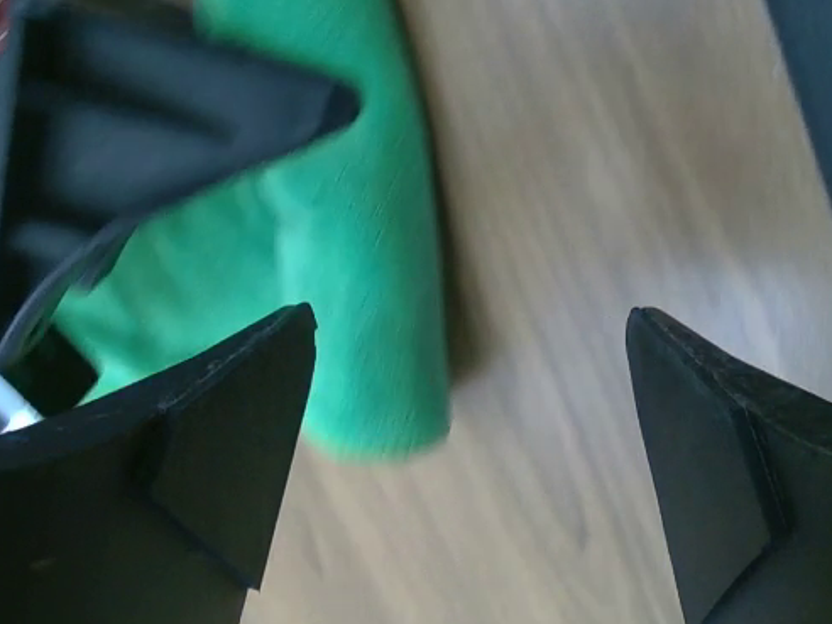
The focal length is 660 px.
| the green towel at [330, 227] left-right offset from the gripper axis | 4.0 centimetres to the left. |
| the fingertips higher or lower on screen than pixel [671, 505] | Higher. |
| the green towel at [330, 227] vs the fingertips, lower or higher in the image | Higher. |
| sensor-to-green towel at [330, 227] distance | 18.4 centimetres. |
